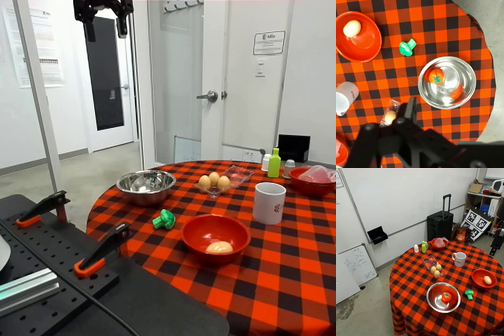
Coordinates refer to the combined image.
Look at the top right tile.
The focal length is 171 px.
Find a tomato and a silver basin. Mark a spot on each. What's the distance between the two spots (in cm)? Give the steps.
Tomato: at (436, 76), depth: about 62.0 cm
Silver basin: at (452, 70), depth: about 64.1 cm
Offset in the image plane: about 6.6 cm
Depth offset = 64.1 - 62.0 = 2.1 cm
Total distance = sqrt(offset in the image plane^2 + depth offset^2) = sqrt(6.6^2 + 2.1^2) = 6.9 cm
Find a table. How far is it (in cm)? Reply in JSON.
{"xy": [393, 79], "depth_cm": 66.8}
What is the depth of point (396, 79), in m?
0.67
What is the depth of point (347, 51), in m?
0.59
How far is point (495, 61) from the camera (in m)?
1.42
